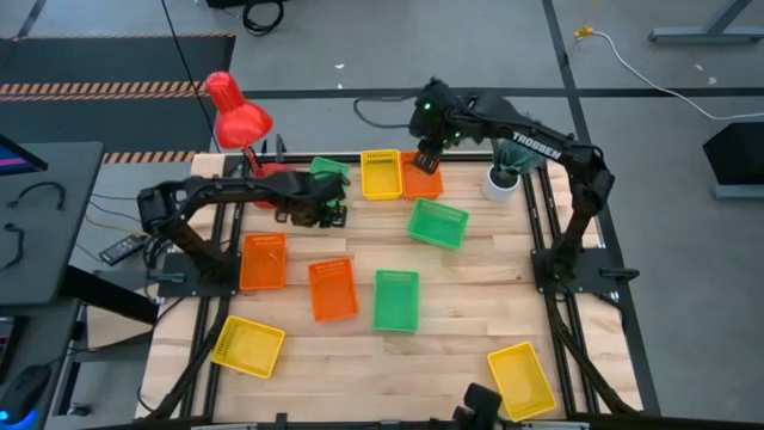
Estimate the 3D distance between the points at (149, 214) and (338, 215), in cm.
41.1
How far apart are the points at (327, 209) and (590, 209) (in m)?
0.588
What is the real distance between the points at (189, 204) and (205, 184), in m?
0.046
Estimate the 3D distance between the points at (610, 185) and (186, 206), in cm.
77.4
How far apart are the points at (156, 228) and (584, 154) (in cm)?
76.3
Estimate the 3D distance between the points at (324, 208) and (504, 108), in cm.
49.6
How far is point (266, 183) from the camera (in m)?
0.768
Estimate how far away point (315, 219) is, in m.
0.943
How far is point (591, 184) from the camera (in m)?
0.697
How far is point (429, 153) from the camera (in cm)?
84.8
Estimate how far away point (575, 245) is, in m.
0.863
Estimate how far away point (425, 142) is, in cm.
88.1
